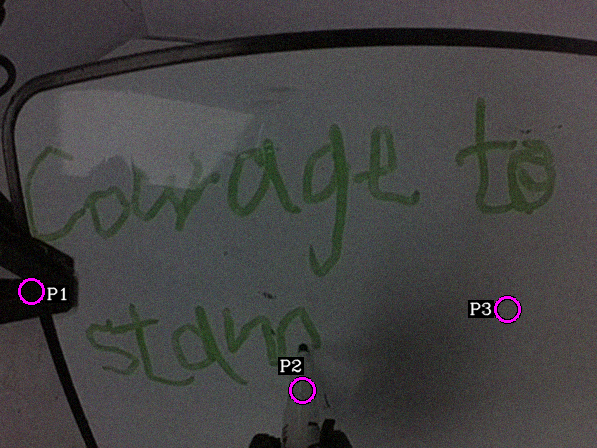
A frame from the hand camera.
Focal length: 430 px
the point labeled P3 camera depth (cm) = 13.8
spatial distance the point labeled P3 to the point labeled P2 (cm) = 7.9
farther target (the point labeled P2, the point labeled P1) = point labeled P1
